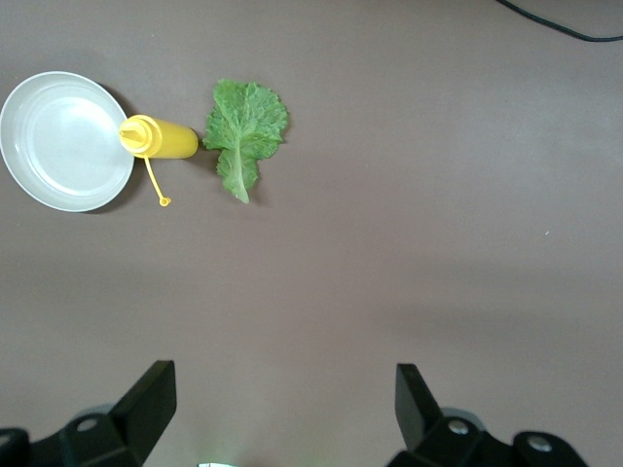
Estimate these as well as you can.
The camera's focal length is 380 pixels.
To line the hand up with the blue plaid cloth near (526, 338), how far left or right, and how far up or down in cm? Not in the image.
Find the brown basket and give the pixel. No brown basket visible.
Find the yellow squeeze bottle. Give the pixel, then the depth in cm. (166, 138), 45.0cm
